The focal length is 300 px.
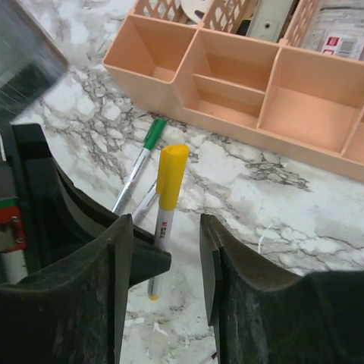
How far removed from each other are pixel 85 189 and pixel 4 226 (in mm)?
281

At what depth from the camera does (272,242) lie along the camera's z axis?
11.78 inches

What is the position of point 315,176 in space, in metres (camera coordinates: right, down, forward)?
(0.137, -0.006, 0.305)

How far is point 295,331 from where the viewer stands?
3.9cm

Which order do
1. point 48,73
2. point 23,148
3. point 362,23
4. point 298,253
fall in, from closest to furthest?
point 48,73 < point 23,148 < point 298,253 < point 362,23

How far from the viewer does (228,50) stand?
0.957 feet

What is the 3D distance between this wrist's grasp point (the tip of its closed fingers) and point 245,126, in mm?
178

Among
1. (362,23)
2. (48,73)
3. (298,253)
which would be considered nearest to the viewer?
(48,73)

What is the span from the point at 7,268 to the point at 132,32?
0.29 metres

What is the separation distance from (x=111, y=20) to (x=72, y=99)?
0.438 feet

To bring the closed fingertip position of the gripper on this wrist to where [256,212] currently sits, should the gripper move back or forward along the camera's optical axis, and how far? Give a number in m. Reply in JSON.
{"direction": "forward", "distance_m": 0.162}

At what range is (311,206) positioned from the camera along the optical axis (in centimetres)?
29.9

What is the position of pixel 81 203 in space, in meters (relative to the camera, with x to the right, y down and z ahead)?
(-0.053, 0.011, 0.156)

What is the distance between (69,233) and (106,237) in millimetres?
23

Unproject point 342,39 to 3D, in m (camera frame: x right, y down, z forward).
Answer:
(0.164, -0.146, 0.303)

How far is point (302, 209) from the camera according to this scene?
0.30 m

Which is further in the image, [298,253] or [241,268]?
[298,253]

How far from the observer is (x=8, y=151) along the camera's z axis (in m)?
0.12

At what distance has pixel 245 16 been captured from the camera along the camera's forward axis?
1.191ft

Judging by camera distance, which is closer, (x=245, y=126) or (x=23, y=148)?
(x=23, y=148)

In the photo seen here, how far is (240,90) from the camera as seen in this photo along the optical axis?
0.959 ft

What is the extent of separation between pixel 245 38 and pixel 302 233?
193 mm

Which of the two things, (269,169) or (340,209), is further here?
(269,169)

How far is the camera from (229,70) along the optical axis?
322mm

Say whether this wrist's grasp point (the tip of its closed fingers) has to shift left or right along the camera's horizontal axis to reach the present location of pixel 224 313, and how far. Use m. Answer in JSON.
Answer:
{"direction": "right", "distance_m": 0.018}

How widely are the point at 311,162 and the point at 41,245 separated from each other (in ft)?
0.87

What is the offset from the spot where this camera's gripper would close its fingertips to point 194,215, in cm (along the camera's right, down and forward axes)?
(2.1, 1.7, 17.8)
